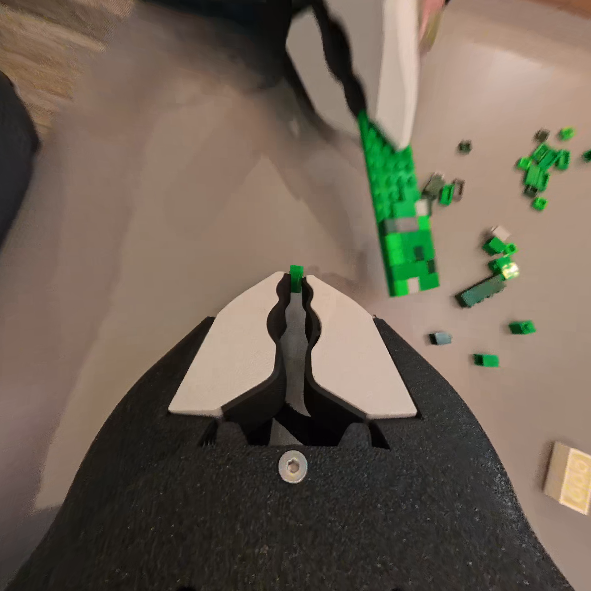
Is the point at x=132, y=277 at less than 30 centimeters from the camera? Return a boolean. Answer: True
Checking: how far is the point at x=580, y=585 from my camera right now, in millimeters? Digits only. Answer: 148
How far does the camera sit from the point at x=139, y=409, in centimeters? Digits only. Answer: 6.3
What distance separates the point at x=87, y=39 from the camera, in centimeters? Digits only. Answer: 105.8
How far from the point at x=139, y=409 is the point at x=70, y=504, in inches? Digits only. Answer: 0.8
